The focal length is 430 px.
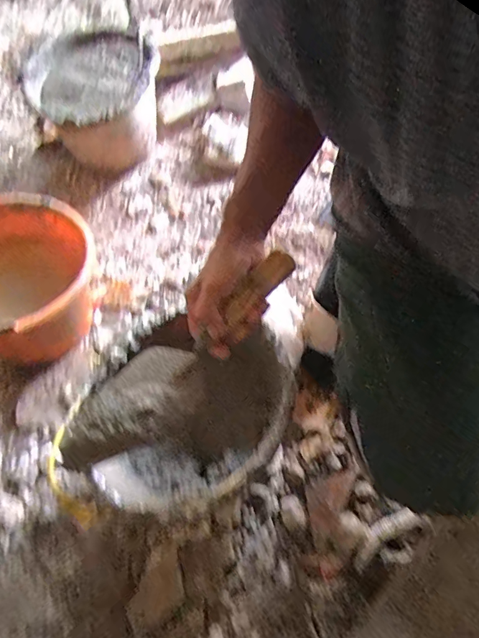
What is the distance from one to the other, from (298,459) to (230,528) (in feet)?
0.50

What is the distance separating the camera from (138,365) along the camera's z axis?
0.46 meters

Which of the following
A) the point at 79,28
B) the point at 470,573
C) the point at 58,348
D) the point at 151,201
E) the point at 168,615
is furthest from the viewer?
the point at 79,28

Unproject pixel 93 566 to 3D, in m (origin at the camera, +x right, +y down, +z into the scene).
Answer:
(-0.220, 0.372, 0.645)

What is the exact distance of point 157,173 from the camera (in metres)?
0.95

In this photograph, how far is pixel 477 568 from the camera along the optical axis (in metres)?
0.56

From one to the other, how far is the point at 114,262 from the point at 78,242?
3.22 inches

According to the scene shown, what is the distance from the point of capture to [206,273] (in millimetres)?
419

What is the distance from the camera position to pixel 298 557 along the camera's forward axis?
0.65 metres

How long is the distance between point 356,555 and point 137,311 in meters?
0.55

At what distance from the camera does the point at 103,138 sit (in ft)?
2.77

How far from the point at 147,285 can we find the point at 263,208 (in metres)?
0.46

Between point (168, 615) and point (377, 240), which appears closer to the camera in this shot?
point (377, 240)

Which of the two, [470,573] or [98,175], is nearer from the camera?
[470,573]

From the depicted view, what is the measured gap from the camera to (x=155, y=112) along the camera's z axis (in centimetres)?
94.6

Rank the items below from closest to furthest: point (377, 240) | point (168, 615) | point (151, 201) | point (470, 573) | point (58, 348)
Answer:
point (377, 240) → point (470, 573) → point (168, 615) → point (58, 348) → point (151, 201)

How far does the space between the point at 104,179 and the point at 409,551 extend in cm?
93.5

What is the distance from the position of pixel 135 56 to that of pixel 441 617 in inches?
42.39

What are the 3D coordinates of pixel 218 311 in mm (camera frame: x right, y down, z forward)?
(-21, -8, 423)

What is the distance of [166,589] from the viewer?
633 mm

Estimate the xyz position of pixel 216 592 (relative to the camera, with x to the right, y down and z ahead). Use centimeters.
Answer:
(-3.4, 40.5, 63.3)

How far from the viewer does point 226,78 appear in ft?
3.25

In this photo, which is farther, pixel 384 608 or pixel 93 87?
pixel 93 87
